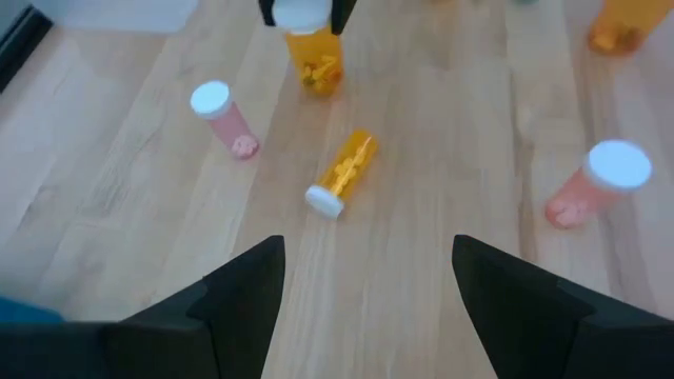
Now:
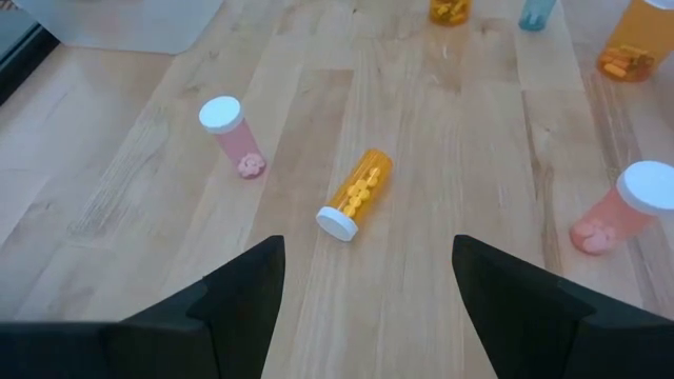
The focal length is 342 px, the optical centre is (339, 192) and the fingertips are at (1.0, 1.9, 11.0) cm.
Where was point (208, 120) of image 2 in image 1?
[199, 105]
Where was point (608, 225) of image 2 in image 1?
[580, 199]
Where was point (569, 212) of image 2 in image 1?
[545, 187]
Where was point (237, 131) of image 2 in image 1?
[227, 116]
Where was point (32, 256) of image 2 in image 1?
[46, 234]
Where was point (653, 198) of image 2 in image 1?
[615, 177]
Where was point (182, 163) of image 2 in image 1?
[180, 144]
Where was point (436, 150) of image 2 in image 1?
[422, 127]
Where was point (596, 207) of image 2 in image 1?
[567, 184]
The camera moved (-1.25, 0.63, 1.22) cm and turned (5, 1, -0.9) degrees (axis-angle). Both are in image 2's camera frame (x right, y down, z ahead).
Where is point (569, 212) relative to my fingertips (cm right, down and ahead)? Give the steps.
Same point in image 1: (545, 187)
Lens distortion: small
With the camera's turn undone = (545, 187) rotated by (-5, -1, 0.9) degrees = (537, 220)
Shift in x = 537 - 569 = -32 px
Pixels from centre = 537 - 339 = 198 px
Depth = (focal length * move right - pixels from centre * move ahead) / shift = (342 * (-1.25) - 198 * 1.22) / (-32) = (-427.5 - 241.56) / (-32) = -669.06 / (-32) = 20.9 cm
Right of the camera = (x - centre x) * depth / focal length = (569 - 339) * 20.9 / 342 = 14.1 cm
Down from the camera = (y - centre y) * depth / focal length = (212 - 192) * 20.9 / 342 = 1.2 cm
From the fingertips = (right, down, depth) - fingertips = (14.1, 1.2, 20.9) - (1.0, 1.9, 11.0) = (13.1, -0.7, 9.9) cm
Between the fingers? no
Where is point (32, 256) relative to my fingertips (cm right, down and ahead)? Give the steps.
Same point in image 1: (46, 234)
Lens distortion: small
With the camera's turn undone = (46, 234) rotated by (-5, -1, 0.9) degrees = (30, 261)
Shift in y = 261 - 256 = 5 px, too small to triangulate
Estimated depth ≈ 24.2 cm
Right of the camera ≈ -22.1 cm
Down from the camera ≈ 4.6 cm
From the fingertips = (right, down, depth) - fingertips = (-22.1, 4.6, 24.2) - (1.0, 1.9, 11.0) = (-23.1, 2.7, 13.2) cm
Between the fingers? no
